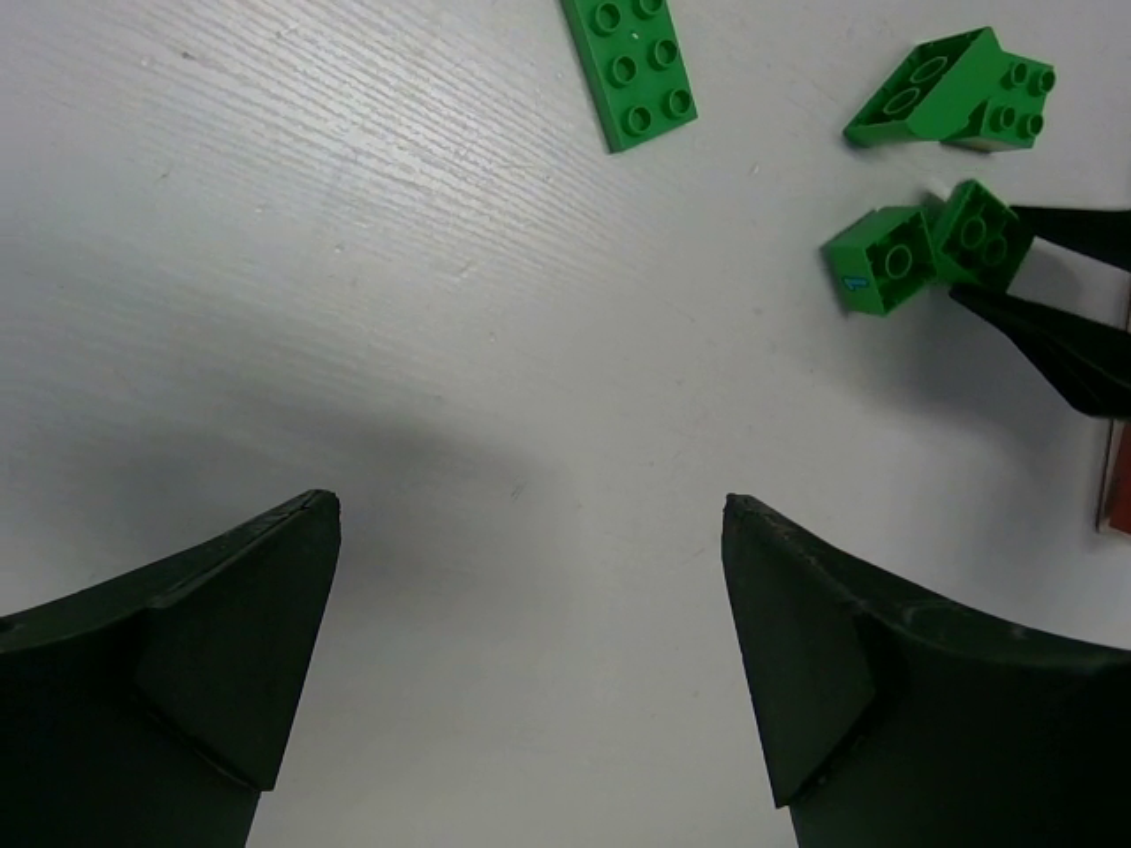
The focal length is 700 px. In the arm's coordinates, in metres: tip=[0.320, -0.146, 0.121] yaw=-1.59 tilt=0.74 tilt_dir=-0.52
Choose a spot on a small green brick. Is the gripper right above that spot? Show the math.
Small green brick: at (880, 260)
Where the gripper would land: (419, 410)
Gap right in the image ~ 0.175 m
Gap up in the image ~ 0.050 m
Image right, in the arm's axes = (cos(yaw), sin(yaw)) = (cos(-1.59), sin(-1.59)) = (-0.019, -1.000)
Image up, in the arm's axes = (-sin(yaw), cos(yaw)) = (1.000, -0.019)
Move = gap right * image right + gap up * image up = 0.175 * (-0.019, -1.000) + 0.050 * (1.000, -0.019) = (0.047, -0.176) m
Goal = tip + move = (0.320, -0.146) + (0.047, -0.176) = (0.367, -0.322) m
Length of the move = sqrt(0.047**2 + (-0.176)**2) = 0.182 m
Lined up (within 0.02 m)? 0.182 >= 0.02, so no
